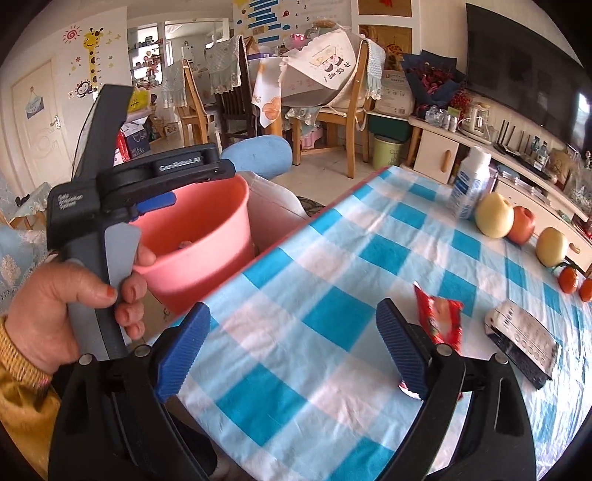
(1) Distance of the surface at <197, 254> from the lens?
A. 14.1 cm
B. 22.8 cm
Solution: B
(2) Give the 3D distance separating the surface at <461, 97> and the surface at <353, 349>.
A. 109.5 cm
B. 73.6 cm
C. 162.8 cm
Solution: C
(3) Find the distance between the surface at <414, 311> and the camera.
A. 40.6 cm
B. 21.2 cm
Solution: B
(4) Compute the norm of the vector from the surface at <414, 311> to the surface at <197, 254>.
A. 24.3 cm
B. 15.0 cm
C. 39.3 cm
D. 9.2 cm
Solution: A
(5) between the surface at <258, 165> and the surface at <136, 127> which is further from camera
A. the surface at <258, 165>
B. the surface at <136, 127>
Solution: B
